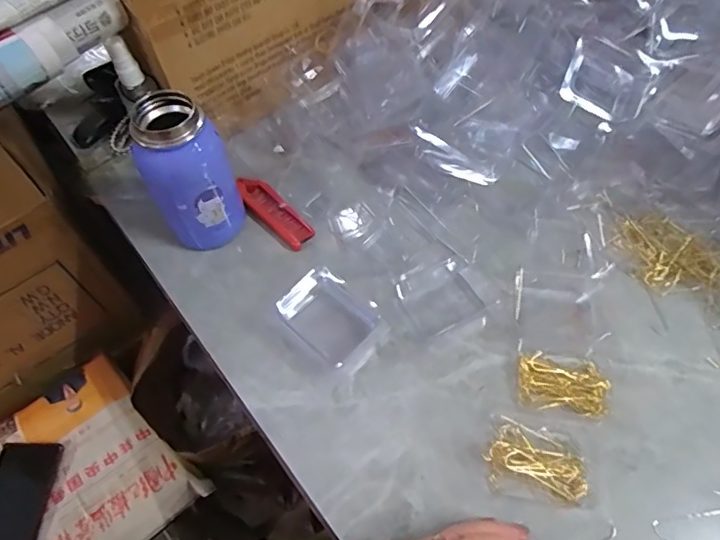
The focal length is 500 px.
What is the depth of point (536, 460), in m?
0.36
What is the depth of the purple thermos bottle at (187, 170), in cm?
44.8
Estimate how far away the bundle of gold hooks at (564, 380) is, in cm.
39.9
